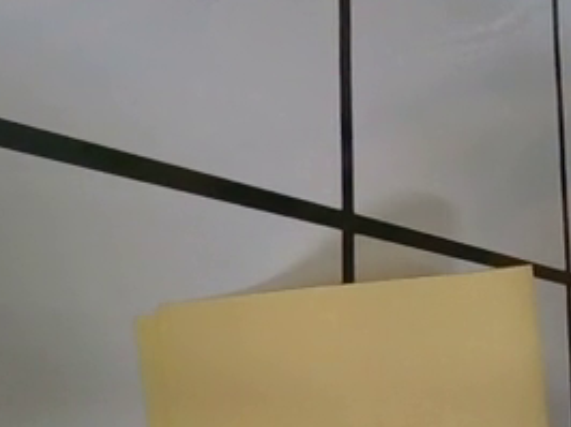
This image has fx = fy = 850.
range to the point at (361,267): 6.6 in.
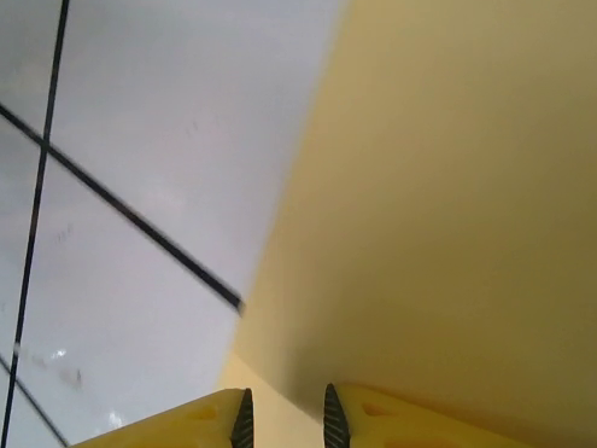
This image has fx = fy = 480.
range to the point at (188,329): 4.8 in.
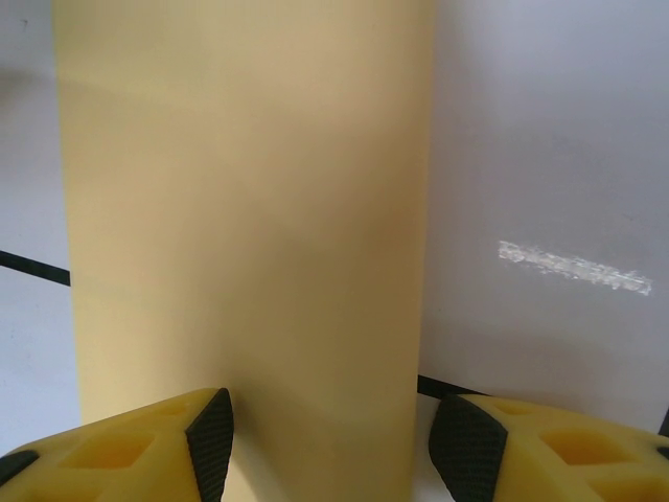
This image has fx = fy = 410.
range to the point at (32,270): 3.9 in.
